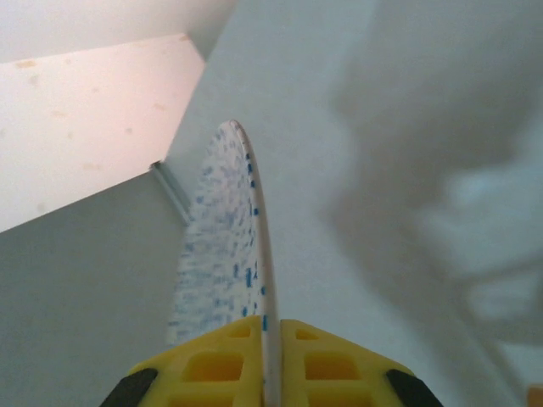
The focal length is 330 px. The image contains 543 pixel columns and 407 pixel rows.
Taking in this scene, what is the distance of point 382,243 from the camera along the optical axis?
1.580 ft

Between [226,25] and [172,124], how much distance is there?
1643 millimetres

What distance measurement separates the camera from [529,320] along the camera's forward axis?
1.278 feet

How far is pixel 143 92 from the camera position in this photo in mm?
1969

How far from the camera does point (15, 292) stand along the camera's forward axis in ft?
2.127

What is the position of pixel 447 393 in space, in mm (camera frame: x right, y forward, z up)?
(289, 542, -308)

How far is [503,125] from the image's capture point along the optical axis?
0.313 m

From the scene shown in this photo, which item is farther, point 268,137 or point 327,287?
point 327,287

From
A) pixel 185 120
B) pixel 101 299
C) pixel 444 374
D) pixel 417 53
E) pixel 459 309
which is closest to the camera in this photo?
pixel 417 53

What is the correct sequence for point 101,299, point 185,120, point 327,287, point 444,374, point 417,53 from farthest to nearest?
point 101,299
point 185,120
point 327,287
point 444,374
point 417,53

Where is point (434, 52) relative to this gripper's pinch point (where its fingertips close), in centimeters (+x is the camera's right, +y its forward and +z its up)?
(15.8, 22.8, 18.5)

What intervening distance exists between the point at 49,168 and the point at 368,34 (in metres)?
1.690

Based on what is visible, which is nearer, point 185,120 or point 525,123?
point 525,123

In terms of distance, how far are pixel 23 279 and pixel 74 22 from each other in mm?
1522

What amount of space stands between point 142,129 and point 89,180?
1.400 ft

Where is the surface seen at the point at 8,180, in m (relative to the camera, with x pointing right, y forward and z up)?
(-1.176, 1.477, 0.117)

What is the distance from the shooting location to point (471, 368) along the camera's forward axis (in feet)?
1.584

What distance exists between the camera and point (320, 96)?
16.88 inches

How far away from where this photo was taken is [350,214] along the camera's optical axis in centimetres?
49.3

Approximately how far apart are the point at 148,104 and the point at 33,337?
159.9cm

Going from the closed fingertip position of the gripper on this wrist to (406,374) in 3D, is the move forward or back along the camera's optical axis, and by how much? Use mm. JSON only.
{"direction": "back", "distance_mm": 32}

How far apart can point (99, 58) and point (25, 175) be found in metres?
0.812

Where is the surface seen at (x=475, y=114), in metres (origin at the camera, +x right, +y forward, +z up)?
(0.200, 0.324, 0.090)

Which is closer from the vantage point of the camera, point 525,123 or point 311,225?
point 525,123

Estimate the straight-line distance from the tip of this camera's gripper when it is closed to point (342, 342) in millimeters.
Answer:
25

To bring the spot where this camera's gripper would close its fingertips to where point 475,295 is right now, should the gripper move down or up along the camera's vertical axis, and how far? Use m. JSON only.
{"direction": "down", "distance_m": 0.077}

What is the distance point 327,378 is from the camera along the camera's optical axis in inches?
2.80
